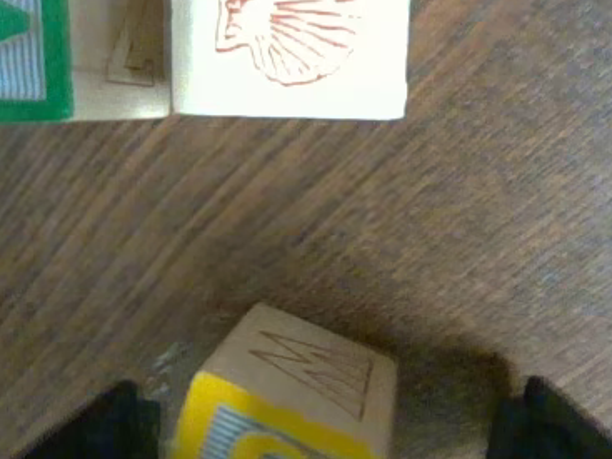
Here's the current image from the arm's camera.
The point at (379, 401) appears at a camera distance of 9 cm.
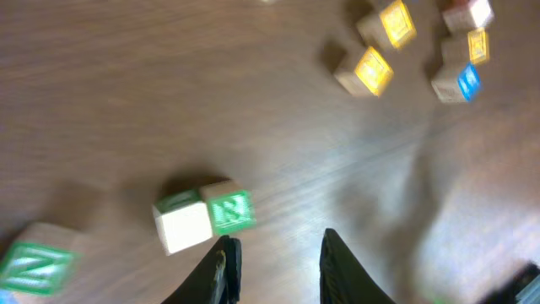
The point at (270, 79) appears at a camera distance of 24 cm.
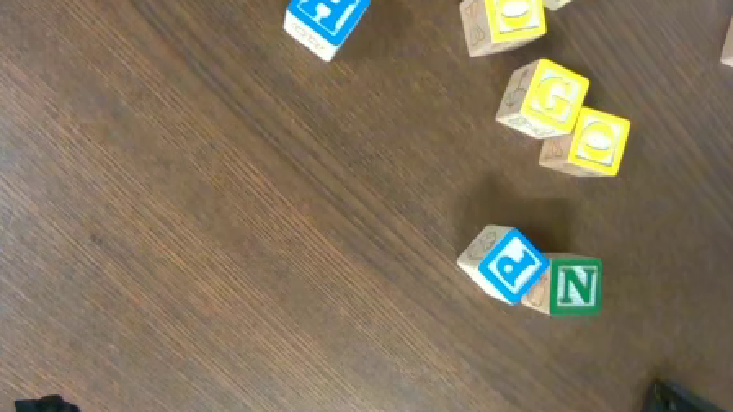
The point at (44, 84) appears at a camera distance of 26 cm.
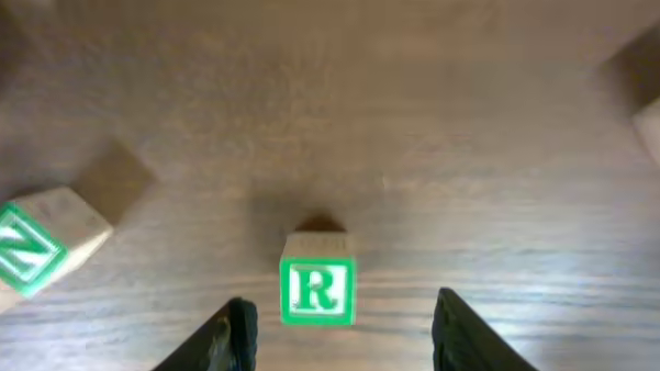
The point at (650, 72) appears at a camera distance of 16 cm.
